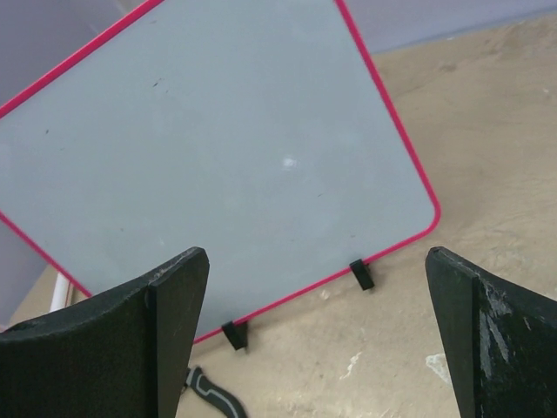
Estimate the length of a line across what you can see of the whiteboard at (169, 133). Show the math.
Real size: about 28.1 cm
Opposite edges: (118, 24), (254, 313)
Size in pixels = sqrt((254 - 118)^2 + (313 - 24)^2) = 319 px
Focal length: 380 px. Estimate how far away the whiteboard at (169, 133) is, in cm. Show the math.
Depth = focal length * real size / size in pixels = 380 * 28.1 / 319 = 33.5 cm
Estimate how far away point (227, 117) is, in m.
0.300
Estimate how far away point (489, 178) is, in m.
0.385
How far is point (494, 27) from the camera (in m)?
0.517
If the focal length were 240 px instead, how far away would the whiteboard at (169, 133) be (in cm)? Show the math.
Depth = focal length * real size / size in pixels = 240 * 28.1 / 319 = 21.1 cm
